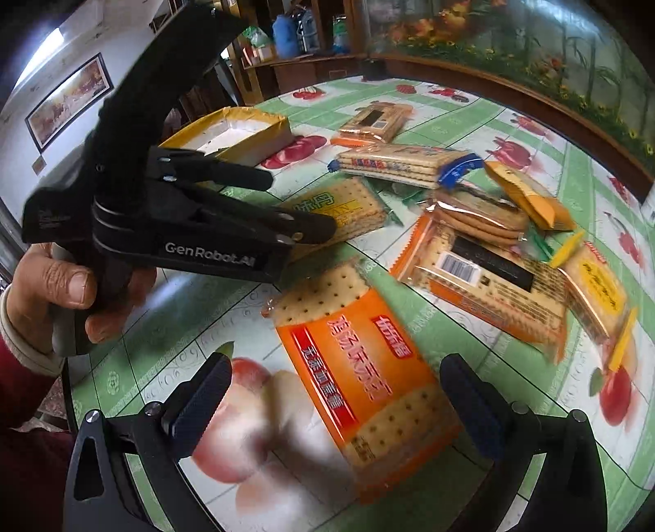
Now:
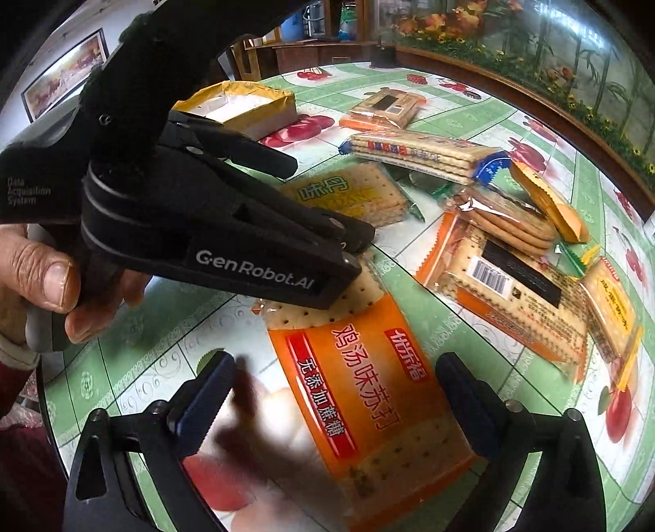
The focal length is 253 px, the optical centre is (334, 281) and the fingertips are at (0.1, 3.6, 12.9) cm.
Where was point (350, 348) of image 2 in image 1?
[343, 335]
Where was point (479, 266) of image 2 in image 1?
[448, 259]
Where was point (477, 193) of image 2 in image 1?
[445, 195]
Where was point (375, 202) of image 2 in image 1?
[356, 212]
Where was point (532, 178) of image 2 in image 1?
[503, 175]
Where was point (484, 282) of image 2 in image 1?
[452, 273]
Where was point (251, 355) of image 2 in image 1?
[257, 346]
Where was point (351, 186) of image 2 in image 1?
[336, 200]
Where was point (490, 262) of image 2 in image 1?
[459, 255]
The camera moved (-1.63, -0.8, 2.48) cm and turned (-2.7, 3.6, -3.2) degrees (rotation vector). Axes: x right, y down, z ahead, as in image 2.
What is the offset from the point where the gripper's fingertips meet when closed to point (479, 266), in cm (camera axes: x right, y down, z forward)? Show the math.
Same point in image 1: (448, 259)
Lens distortion: too large to triangulate
Estimated depth ≈ 11.5 cm
Right of the camera ≈ 7.5 cm
Down from the camera ≈ -0.8 cm
From the fingertips = (right, down, depth) - fingertips = (7.5, -0.8, 11.5) - (0.1, 3.6, 12.9) = (7.4, -4.4, -1.4) cm
Between the fingers? no
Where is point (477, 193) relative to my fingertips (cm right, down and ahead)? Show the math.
Same point in image 1: (445, 195)
Lens distortion: too large to triangulate
Estimated depth ≈ 11.9 cm
Right of the camera ≈ 8.1 cm
Down from the camera ≈ -4.9 cm
From the fingertips = (right, down, depth) - fingertips = (8.1, -4.9, 11.9) - (0.1, 3.6, 12.9) = (8.0, -8.5, -1.0) cm
Between the fingers? no
